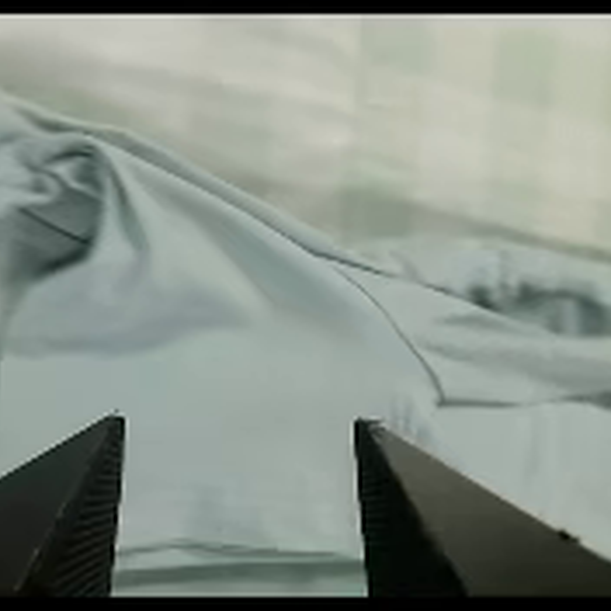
Query: how far is the spot at (81, 154) from the spot at (241, 352) in real life
[A] 1.9 inches [B] 8.8 inches [C] 4.1 inches
Result: C
Query: Find the depth of the spot at (293, 196).
[A] 8.8 inches [B] 14.4 inches [C] 23.4 inches
Result: B
Query: distance camera the spot at (81, 154)
[A] 27.5 inches [B] 12.6 inches [C] 40.6 inches [D] 18.6 inches
Result: B
Query: If I drew a straight line from the spot at (189, 255) to the spot at (269, 459), how long would it be?
[A] 3.7 inches [B] 6.7 inches [C] 12.3 inches
Result: A
Query: depth of the spot at (269, 459)
[A] 14.0 inches [B] 8.2 inches
Result: A
